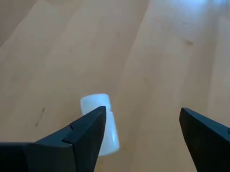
(1) Is the bottle at (110,136) less than 20 cm from the gripper's fingertips?
Solution: Yes
